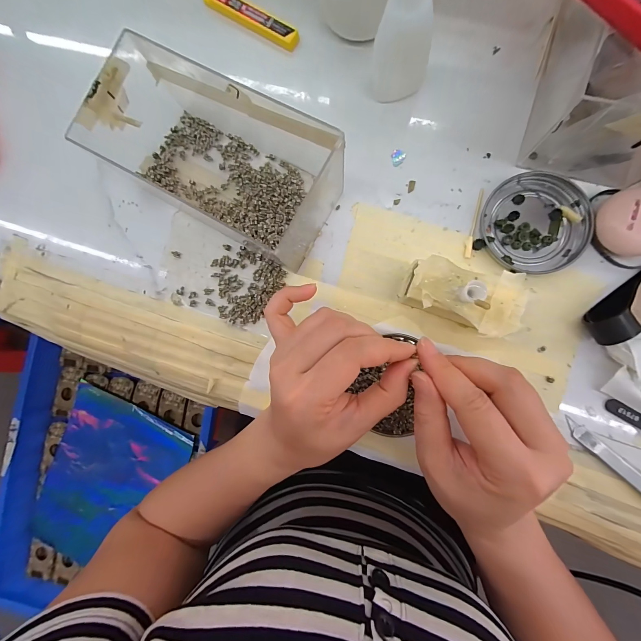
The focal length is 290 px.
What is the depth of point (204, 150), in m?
0.195
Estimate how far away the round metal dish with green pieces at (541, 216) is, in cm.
22.9
